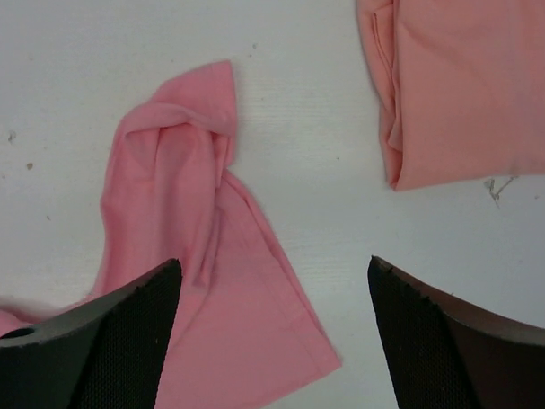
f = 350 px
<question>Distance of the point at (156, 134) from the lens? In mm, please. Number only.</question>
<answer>299</answer>
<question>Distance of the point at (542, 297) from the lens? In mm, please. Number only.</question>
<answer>375</answer>
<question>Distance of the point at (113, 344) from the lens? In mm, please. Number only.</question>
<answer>87</answer>
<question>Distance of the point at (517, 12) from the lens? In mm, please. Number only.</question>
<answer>295</answer>
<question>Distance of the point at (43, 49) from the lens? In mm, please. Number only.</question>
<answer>292</answer>
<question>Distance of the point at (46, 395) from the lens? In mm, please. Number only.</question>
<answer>62</answer>
